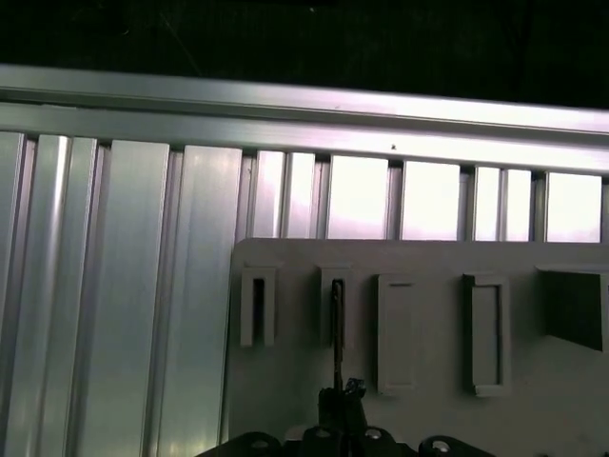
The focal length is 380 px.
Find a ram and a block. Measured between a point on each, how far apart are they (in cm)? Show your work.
Ram: at (336, 324), depth ~ 16.0 cm
Block: at (396, 338), depth ~ 18.5 cm
Offset across the image ~ 3.4 cm
Depth offset = 18.5 - 16.0 = 2.5 cm
Total distance = sqrt(offset across the image**2 + depth offset**2) = sqrt(3.4**2 + 2.5**2) = 4.2 cm
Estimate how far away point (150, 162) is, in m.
0.196
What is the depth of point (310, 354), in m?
0.191
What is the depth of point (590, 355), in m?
0.195
